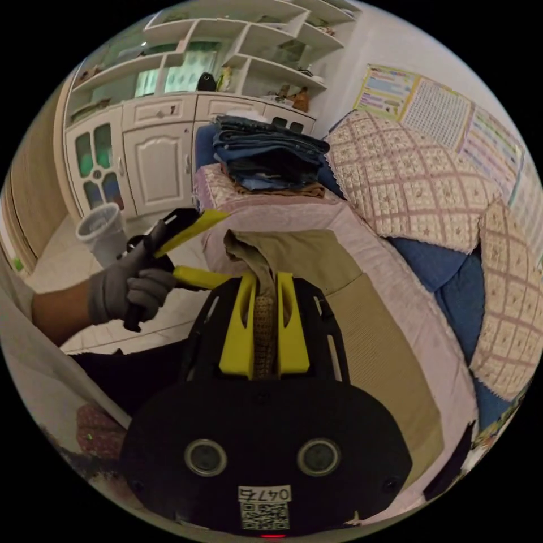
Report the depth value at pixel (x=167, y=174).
98.1 cm
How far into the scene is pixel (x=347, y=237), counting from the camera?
54.6 cm
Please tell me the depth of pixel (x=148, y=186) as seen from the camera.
96.2 cm
